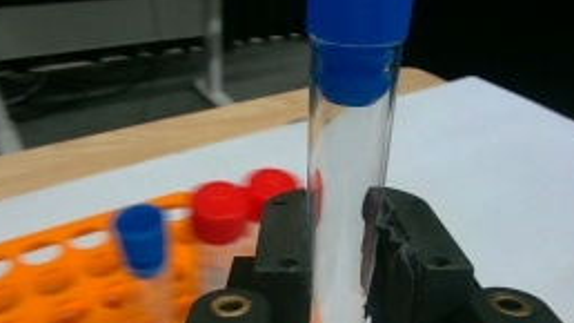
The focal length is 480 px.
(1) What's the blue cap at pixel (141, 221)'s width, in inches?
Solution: About 0.5 in, judging by the image.
